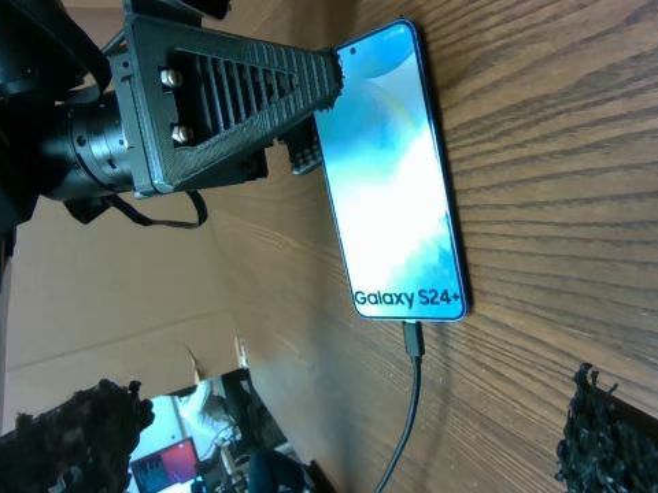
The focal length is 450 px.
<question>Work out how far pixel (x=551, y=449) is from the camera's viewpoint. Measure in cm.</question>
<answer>About 20.8 centimeters from the camera.</answer>
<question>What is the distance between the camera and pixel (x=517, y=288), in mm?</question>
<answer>It's roughly 203 millimeters from the lens.</answer>
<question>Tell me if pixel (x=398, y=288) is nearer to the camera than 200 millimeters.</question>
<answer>Nope.</answer>
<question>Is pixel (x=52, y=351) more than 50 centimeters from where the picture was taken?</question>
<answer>Yep.</answer>
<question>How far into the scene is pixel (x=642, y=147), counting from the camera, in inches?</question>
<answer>5.4 inches, roughly.</answer>
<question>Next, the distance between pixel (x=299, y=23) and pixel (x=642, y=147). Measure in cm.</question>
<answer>I get 27.7 centimeters.</answer>
